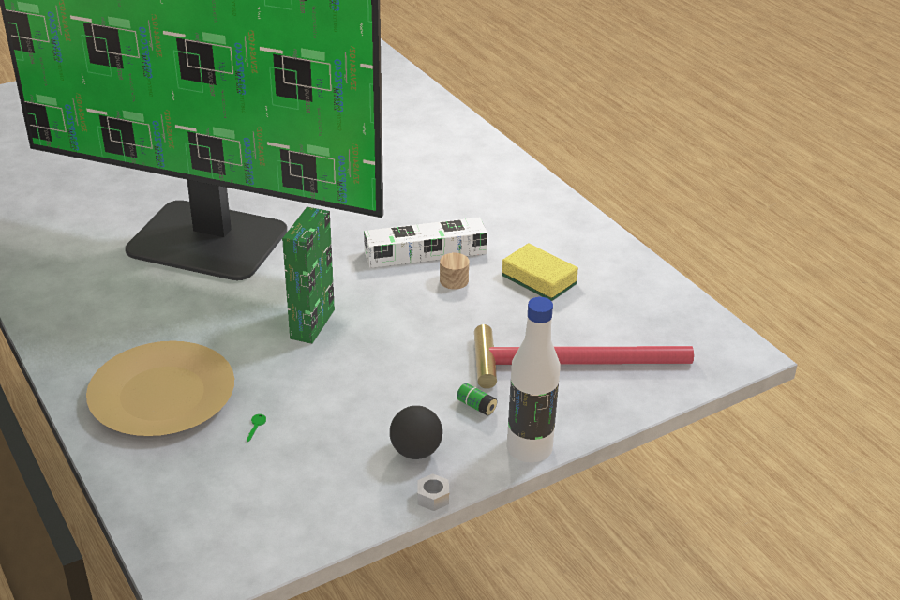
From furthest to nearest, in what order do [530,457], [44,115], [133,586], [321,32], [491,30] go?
[491,30]
[44,115]
[321,32]
[530,457]
[133,586]

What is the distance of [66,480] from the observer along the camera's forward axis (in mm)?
2463

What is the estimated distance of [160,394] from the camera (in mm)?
1674

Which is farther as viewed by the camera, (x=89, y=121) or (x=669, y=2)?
(x=669, y=2)

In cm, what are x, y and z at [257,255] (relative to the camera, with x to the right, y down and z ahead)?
(-30.1, -7.0, 193.3)

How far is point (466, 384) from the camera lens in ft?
5.471

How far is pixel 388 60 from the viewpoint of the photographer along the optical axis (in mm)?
2518

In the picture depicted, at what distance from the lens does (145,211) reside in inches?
80.61

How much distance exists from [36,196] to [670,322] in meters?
1.072

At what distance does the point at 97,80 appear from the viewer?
1859 mm

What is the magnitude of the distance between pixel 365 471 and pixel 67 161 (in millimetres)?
945

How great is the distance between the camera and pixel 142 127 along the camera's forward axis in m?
1.883

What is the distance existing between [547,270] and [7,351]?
1.470 m

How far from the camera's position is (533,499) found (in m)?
2.444

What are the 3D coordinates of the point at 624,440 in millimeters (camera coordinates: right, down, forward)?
(230, 185, 1630)

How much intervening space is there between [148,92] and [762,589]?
4.565 ft

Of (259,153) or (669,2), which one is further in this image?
(669,2)
